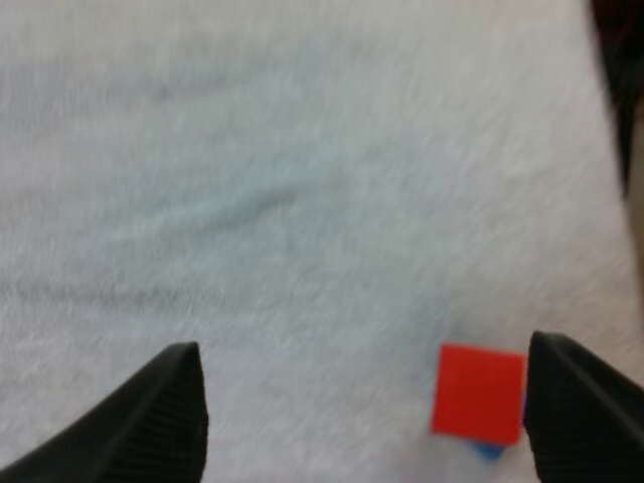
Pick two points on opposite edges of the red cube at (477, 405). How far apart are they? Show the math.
Actual span ~ 4.2 cm
Endpoints: (473, 440), (485, 349)
Span in the image = sqrt((485 - 473)**2 + (440 - 349)**2) = 92 px
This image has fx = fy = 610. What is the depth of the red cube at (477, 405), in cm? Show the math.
Depth = focal length * actual span / span in the image = 610 * 4.2 / 92 = 27.8 cm
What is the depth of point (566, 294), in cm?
37.2
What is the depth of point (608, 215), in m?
0.38
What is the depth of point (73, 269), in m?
0.41
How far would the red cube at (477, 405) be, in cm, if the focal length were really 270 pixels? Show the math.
Depth = focal length * actual span / span in the image = 270 * 4.2 / 92 = 12.3 cm
